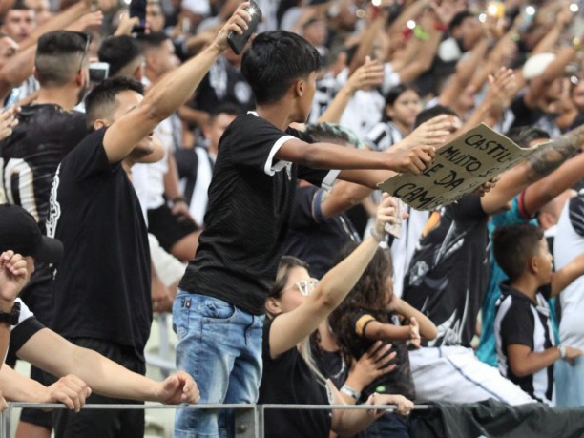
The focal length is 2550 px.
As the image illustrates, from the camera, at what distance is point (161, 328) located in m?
17.3

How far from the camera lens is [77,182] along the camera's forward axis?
1083 cm

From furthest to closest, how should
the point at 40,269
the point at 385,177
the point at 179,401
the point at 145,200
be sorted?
the point at 145,200
the point at 40,269
the point at 385,177
the point at 179,401

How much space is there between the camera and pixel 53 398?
8227 mm

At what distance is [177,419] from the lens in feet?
30.7

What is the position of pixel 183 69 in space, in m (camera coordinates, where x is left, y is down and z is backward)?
(0.42, -0.58, -9.89)

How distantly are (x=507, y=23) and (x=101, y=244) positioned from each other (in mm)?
22022

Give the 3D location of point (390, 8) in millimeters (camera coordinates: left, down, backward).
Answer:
(-1178, -2515, -30451)

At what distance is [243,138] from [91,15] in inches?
236

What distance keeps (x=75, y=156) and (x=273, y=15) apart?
18528 millimetres

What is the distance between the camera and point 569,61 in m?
22.0

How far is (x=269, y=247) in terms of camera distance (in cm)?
959

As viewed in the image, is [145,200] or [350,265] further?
[145,200]

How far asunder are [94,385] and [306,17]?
19.4 metres

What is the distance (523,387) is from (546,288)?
0.83m

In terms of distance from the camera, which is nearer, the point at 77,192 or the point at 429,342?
the point at 77,192

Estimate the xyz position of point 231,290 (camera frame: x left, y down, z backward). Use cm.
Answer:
(22, 26, -944)

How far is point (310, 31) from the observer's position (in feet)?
89.3

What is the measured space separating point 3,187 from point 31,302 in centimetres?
98

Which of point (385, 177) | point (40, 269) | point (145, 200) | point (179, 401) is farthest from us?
point (145, 200)

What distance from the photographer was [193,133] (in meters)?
22.6

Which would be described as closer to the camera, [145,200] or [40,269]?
[40,269]

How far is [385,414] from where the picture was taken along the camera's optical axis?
11208mm
